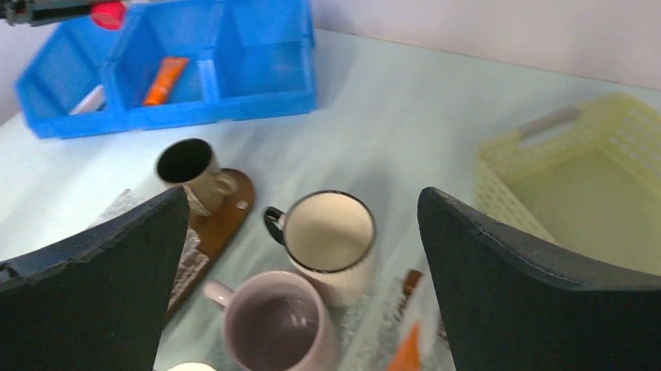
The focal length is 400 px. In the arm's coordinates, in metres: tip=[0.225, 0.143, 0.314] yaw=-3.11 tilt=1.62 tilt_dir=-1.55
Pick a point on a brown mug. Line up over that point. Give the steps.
Brown mug: pixel (188, 168)
Going straight down, the gripper lands: below the image
Error right in the image ≈ -0.178 m
Error up in the image ≈ 0.216 m
Image right, in the arm's axes = (cos(yaw), sin(yaw)) = (cos(-3.11), sin(-3.11)) = (-1.000, -0.032)
Image up, in the arm's axes = (-sin(yaw), cos(yaw)) = (0.032, -1.000)
Move = error right × image right + error up × image up = -0.178 × (-1.000, -0.032) + 0.216 × (0.032, -1.000) = (0.185, -0.210) m
Goal = tip + move = (0.225, 0.143) + (0.185, -0.210) = (0.410, -0.067) m
Length of the move = √(0.185² + (-0.210)²) = 0.280 m
Already lined up (within 0.02 m)? 0.280 ≥ 0.02, so no
